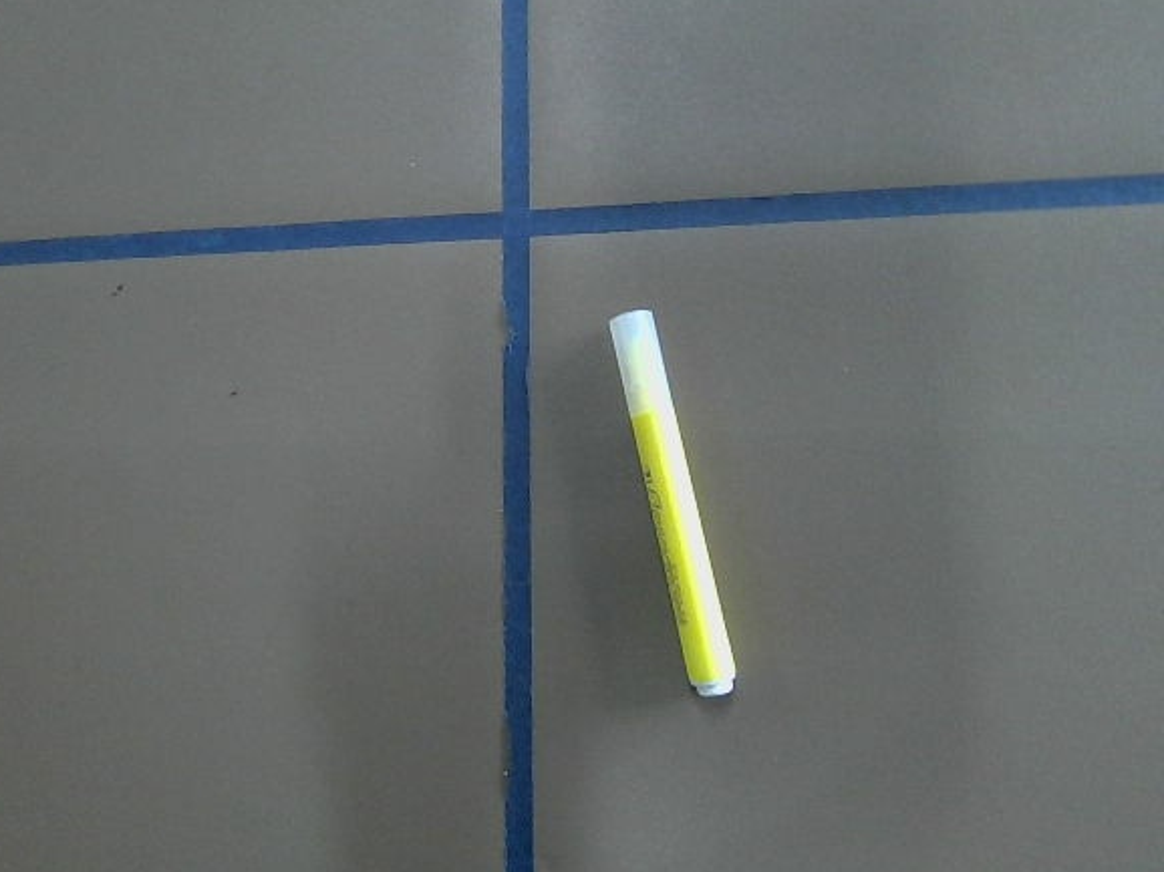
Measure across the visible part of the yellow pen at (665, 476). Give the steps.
Actual size ≈ 13.4 cm
Opposite edges: (627, 312), (717, 696)
Size in pixels = √((717 − 627)² + (696 − 312)²) = 394 px
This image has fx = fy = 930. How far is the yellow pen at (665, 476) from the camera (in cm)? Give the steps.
Distance from the camera = focal length × actual size ÷ size in pixels = 930 × 13.4 ÷ 394 = 31.6 cm
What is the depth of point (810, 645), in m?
0.32
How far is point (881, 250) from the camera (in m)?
0.33
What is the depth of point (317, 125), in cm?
36.2
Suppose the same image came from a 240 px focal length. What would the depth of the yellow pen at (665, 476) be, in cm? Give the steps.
Distance from the camera = focal length × actual size ÷ size in pixels = 240 × 13.4 ÷ 394 = 8.2 cm
